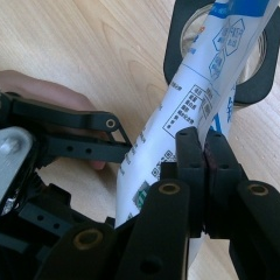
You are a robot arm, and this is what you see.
Please determine how far apart the spot at (263, 229) and the black square-framed container near (273, 53) are. Measure in cm. -> 13.9 centimeters
When you look at this photo, can you tell me which of the two, the black square-framed container near (273, 53) or the spot at (121, 88), is positioned farther away from the camera that took it? -> the spot at (121, 88)
Estimate how far from the lens the spot at (138, 174) is. Measure in cm. -> 12.6 centimeters
For the spot at (263, 229) and the spot at (23, 24), which is farther from the camera? -> the spot at (23, 24)
how far between the spot at (121, 88) and the pouch near (187, 110)
Measure in cm. -> 14.0 centimeters
If you stretched a string from the spot at (138, 174) straight to the spot at (162, 170), how long would it be? Measure in cm. -> 3.6 centimeters
Which one is farther, camera-wise: the spot at (167, 197) or the pouch near (187, 110)? -> the pouch near (187, 110)
